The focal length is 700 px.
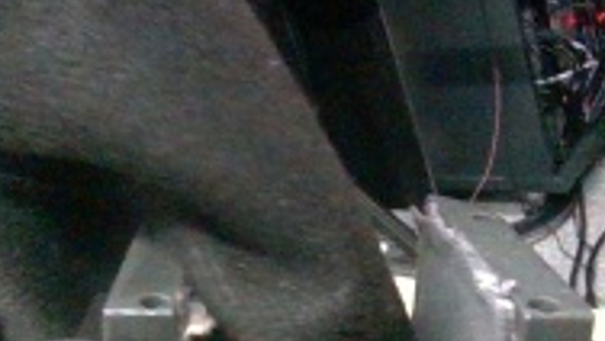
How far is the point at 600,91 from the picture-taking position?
81.99 inches

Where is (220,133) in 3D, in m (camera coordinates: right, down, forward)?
(-0.013, -0.006, 0.110)

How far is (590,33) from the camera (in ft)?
6.828

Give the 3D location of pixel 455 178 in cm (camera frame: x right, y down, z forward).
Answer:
(42.1, 2.6, 199.2)

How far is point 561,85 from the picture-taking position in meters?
1.951

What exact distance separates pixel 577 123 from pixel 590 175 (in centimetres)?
14.9

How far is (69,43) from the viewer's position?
103 millimetres

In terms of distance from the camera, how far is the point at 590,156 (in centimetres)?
195.5

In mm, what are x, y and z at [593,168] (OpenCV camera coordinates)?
(789, 0, 1979)

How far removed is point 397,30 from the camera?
6.152 ft

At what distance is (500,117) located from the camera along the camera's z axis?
1853 mm

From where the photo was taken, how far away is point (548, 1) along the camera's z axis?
2.006 m

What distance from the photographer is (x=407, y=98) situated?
6.155 feet
